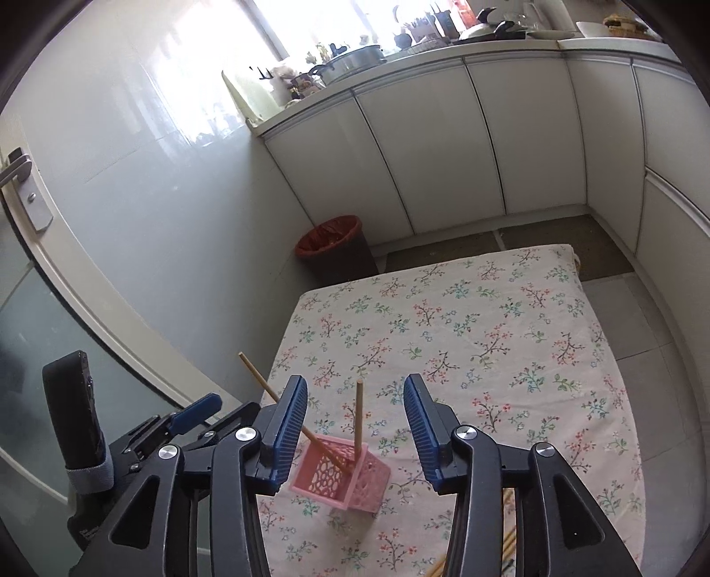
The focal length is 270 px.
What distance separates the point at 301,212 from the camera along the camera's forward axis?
1.066 meters

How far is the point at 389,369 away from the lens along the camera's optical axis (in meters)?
0.428

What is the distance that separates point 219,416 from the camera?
17.65 inches

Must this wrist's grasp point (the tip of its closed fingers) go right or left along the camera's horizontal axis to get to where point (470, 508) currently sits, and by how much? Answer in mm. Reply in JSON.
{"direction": "right", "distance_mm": 26}

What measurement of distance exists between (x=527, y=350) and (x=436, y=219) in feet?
2.632

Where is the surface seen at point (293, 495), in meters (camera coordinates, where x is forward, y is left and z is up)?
(0.336, 0.093, -0.274)

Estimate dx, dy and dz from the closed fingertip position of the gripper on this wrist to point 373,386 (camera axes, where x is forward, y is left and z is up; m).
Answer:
(0.291, -0.027, -0.081)

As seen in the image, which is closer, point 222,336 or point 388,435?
point 388,435

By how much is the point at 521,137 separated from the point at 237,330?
1117 mm

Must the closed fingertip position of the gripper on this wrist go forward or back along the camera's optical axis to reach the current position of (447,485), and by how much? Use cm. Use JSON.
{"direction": "back", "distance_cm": 6.7}

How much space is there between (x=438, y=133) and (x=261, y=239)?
698 mm

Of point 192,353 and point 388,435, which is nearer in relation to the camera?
point 388,435

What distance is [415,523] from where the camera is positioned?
0.252m

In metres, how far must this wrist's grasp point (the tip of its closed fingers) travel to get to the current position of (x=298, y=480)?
0.212

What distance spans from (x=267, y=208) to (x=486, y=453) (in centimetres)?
96.2

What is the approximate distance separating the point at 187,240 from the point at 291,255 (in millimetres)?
435

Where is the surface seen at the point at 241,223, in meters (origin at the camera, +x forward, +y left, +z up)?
(0.749, 0.348, 0.268)

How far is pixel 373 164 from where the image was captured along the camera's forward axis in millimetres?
892

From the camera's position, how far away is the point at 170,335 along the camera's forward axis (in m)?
0.496

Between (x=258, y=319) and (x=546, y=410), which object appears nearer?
(x=546, y=410)

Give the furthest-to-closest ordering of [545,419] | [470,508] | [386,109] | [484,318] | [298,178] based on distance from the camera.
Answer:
[298,178]
[386,109]
[484,318]
[545,419]
[470,508]

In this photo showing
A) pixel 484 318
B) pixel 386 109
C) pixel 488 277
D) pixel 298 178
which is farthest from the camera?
pixel 298 178

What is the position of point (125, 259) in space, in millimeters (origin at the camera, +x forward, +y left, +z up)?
(408, 477, 109)

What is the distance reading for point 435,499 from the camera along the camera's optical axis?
0.871 ft

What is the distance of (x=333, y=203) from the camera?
1.039 meters

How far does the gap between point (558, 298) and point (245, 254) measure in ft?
2.575

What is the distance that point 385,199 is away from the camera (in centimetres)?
99.0
